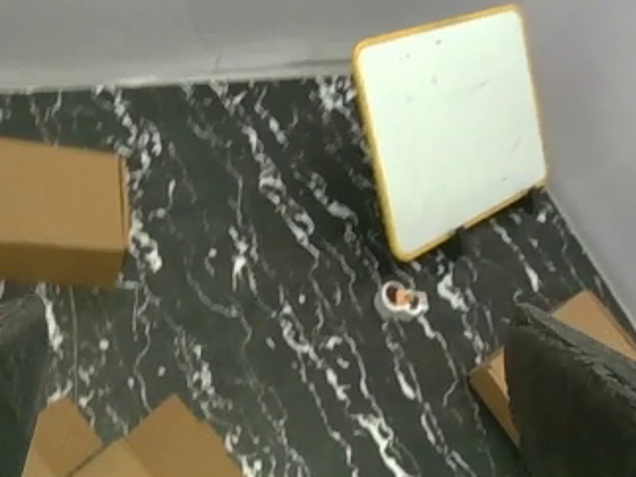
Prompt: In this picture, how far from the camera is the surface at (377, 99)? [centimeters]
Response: 71.6

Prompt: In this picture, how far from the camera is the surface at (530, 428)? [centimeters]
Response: 13.4

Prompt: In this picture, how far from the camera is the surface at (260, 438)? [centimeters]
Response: 60.8

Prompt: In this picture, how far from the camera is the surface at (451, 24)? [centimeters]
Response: 79.5

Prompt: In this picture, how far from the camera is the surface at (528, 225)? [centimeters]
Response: 91.0

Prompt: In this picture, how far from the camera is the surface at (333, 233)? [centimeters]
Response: 76.0

